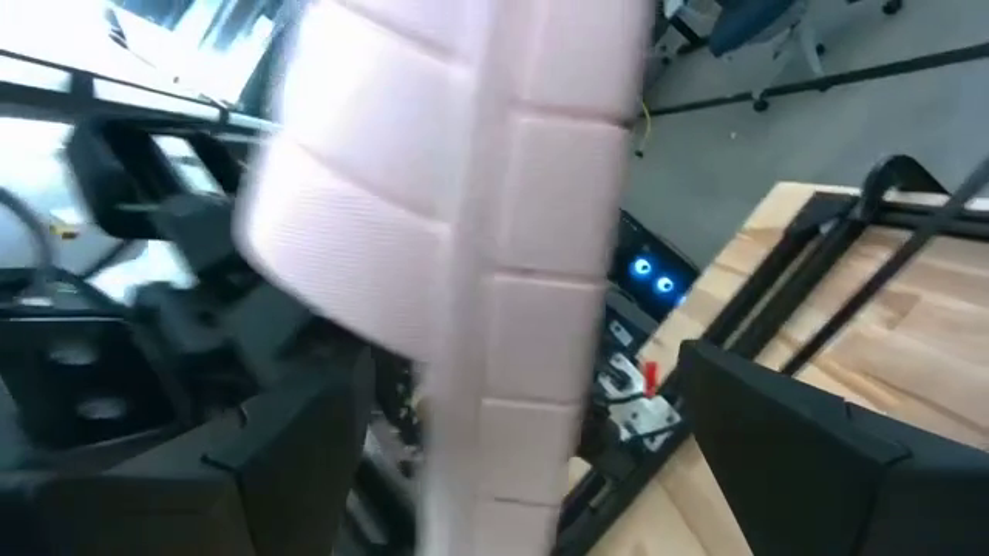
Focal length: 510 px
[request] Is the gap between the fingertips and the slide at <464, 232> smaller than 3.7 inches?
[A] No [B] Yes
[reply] [B]
